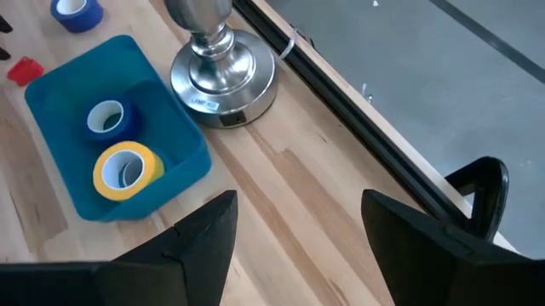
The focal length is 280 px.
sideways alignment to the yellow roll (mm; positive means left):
+162
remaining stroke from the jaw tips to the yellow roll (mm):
163
